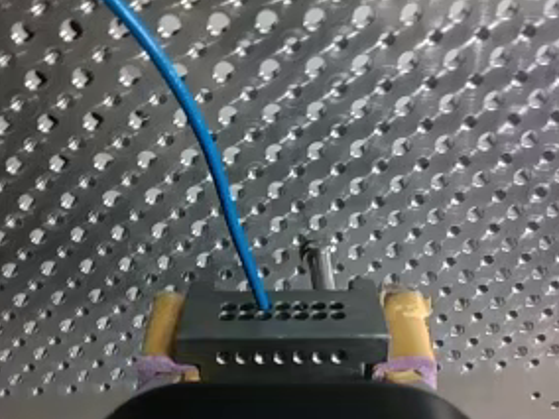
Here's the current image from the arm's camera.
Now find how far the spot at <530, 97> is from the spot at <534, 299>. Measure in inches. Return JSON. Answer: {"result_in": 4.8}
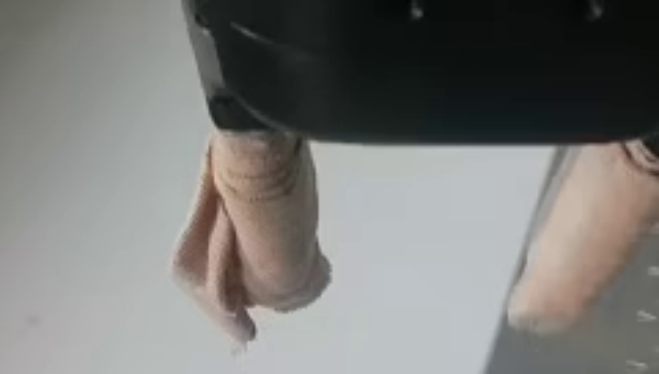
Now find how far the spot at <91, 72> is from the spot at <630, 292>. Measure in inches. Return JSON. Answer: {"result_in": 54.5}
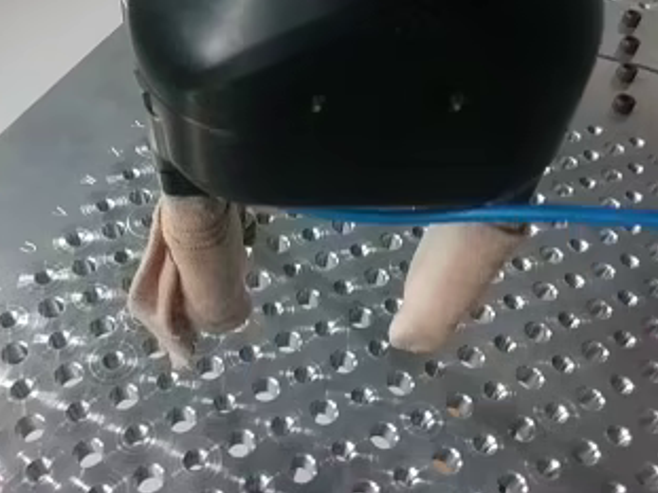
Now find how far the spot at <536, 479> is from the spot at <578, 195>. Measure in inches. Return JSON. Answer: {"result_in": 5.3}
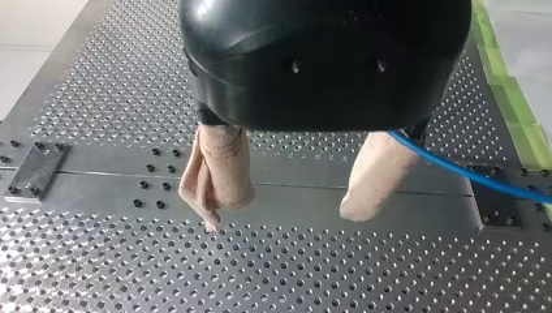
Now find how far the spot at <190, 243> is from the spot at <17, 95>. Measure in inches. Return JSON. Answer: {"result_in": 16.8}
